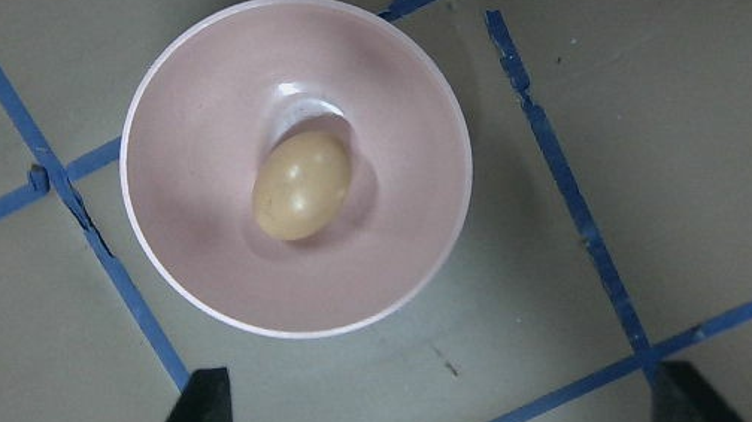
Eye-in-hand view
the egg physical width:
4 centimetres
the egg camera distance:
32 centimetres
